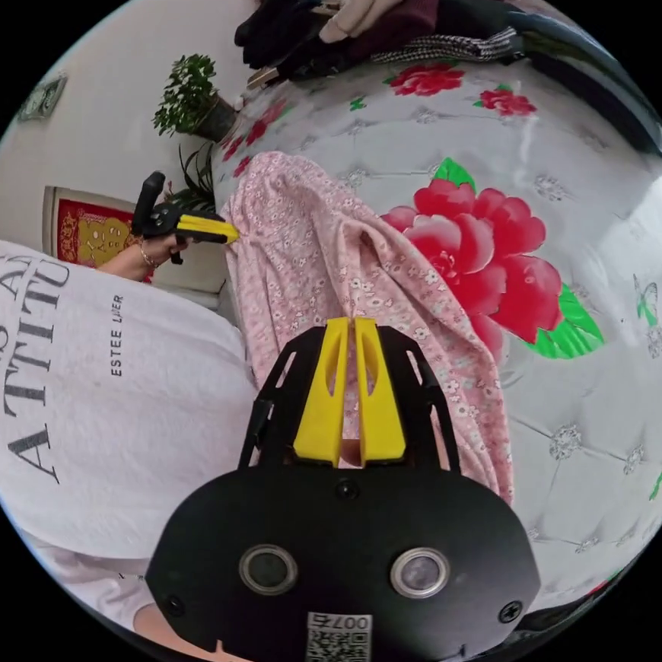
Is the surface at 393,504 out past 1.7 centimeters from the camera?
(A) Yes
(B) No
A
The surface at 393,475 is how far from the camera?
(A) 22.0 centimeters
(B) 4.7 centimeters
(C) 13.2 centimeters
(D) 7.9 centimeters
B
Between the surface at 246,482 and the surface at 300,496, how far is it?
1.5 centimeters.
If I'm looking through this camera, how far away is the surface at 300,496?
(A) 2.3 centimeters
(B) 1.2 centimeters
(C) 0.6 centimeters
(D) 4.4 centimeters
D
What's the range from the camera to the surface at 246,482?
(A) 1.3 centimeters
(B) 4.6 centimeters
(C) 2.4 centimeters
B
How far does the camera sit from the surface at 314,505?
(A) 4.2 centimeters
(B) 2.4 centimeters
(C) 1.4 centimeters
(D) 7.3 centimeters
A
